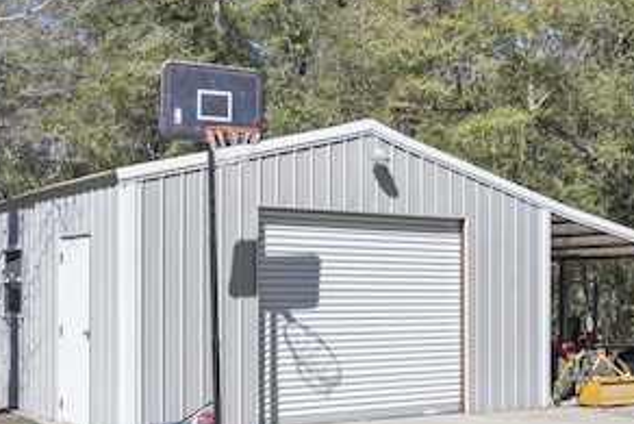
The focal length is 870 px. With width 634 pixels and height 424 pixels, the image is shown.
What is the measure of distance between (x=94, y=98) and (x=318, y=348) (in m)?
12.6

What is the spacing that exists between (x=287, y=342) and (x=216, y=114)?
8.78 feet

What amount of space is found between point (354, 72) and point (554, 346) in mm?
8725

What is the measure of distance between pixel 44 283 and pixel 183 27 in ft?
45.3

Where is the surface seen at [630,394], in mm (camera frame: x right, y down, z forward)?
(4275, 2501, 11891)

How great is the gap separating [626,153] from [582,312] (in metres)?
7.94

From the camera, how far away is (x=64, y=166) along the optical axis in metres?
22.1

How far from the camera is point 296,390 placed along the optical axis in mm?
9686

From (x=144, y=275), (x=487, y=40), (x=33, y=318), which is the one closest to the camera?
(x=144, y=275)

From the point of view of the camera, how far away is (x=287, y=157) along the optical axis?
31.7 feet

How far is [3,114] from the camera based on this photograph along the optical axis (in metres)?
19.9

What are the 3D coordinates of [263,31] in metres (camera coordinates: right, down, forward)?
(-1.44, -4.75, 23.76)

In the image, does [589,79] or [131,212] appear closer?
[131,212]

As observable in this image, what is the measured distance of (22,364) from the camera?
1072cm

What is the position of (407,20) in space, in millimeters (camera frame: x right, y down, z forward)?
(1891, -4002, 19054)

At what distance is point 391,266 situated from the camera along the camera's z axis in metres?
10.6

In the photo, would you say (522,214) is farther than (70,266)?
Yes

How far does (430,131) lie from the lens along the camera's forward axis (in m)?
19.1

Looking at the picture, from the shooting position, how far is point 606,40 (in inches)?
733

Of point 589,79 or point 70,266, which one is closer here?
point 70,266

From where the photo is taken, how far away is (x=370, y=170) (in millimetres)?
10286

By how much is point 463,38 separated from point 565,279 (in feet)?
17.7

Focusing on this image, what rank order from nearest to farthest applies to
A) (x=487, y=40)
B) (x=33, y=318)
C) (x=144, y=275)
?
(x=144, y=275)
(x=33, y=318)
(x=487, y=40)
